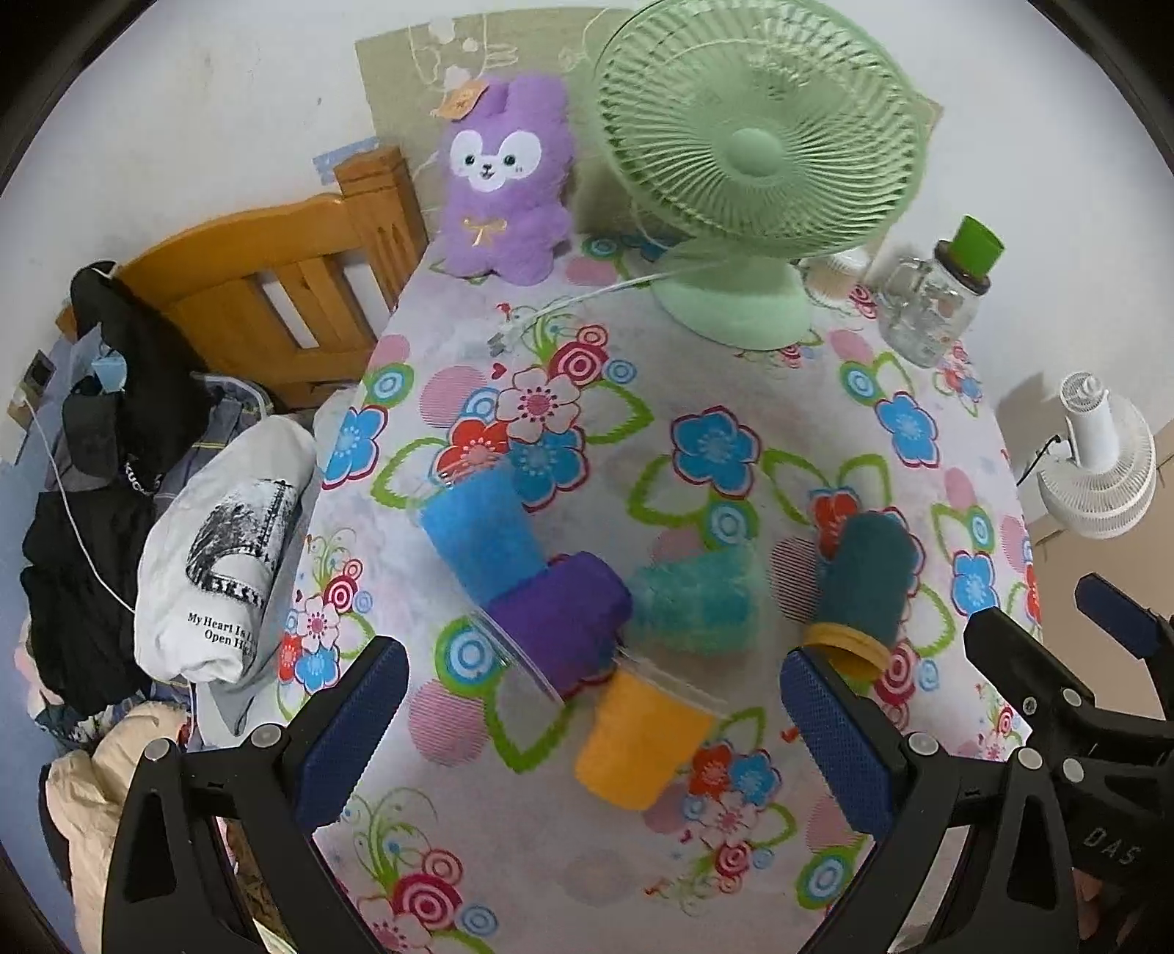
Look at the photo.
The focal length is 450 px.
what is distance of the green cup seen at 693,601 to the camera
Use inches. 9.6in
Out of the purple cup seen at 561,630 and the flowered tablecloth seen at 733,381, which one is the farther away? The flowered tablecloth
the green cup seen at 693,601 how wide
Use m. 0.070m
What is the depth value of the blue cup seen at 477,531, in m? 0.262m
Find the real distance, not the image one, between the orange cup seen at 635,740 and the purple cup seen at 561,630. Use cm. 7.2cm
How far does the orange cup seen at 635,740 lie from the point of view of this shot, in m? 0.216m
